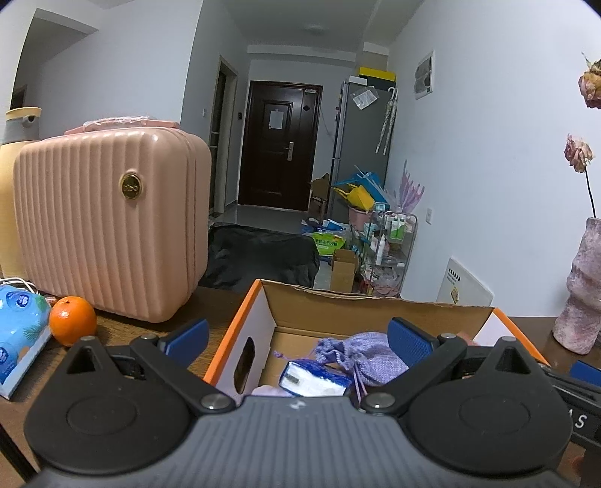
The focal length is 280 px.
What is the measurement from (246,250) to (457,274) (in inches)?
38.03

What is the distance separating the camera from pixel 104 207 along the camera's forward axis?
9.76 inches

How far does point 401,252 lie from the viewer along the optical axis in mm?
1858

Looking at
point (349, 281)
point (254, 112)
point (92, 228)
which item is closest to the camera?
point (92, 228)

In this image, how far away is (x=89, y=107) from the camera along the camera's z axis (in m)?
2.027

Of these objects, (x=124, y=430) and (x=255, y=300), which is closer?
(x=124, y=430)

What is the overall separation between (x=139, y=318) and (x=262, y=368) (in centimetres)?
16.3

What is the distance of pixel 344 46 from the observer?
10.664 feet

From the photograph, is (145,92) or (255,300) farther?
(145,92)

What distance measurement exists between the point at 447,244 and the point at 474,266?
0.295 meters

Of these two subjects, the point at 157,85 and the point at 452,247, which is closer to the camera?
the point at 452,247

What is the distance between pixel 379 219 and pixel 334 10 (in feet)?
8.047

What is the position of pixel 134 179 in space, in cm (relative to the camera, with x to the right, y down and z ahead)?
(-16.4, -7.1, 23.9)

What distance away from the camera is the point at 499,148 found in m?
0.895

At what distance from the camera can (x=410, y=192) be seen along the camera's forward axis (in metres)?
1.940

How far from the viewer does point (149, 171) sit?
237mm

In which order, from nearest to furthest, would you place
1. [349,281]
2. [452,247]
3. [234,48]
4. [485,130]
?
1. [485,130]
2. [452,247]
3. [349,281]
4. [234,48]

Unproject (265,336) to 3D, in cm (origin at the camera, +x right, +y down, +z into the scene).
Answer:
(-3.7, 9.6, 30.2)

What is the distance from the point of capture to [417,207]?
1.803 metres

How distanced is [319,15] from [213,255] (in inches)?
121.07

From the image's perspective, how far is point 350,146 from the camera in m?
2.610

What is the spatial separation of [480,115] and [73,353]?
1502 millimetres

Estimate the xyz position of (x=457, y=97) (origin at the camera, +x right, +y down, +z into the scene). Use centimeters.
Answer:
(89.3, -86.4, 122.8)
